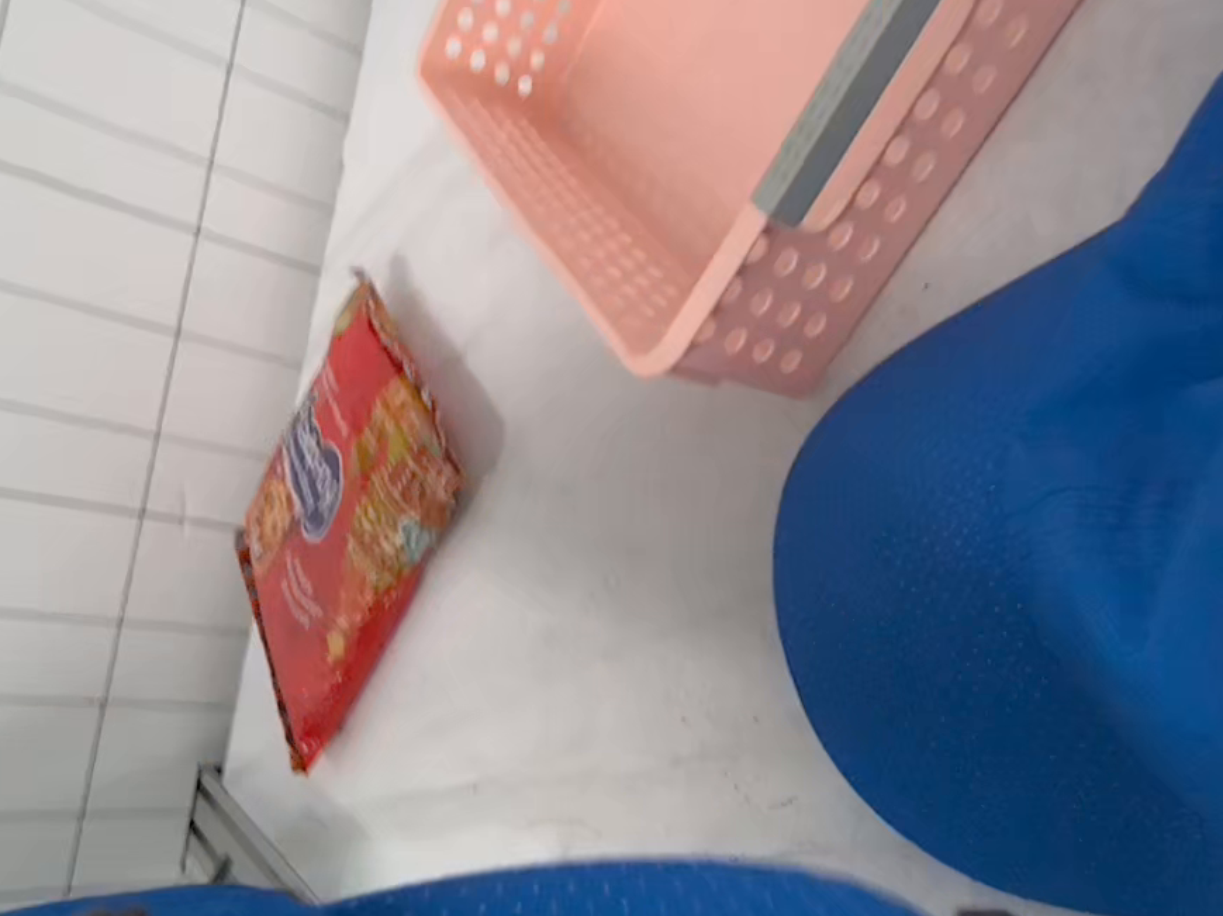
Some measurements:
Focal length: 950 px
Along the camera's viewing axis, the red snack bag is 23 in out.
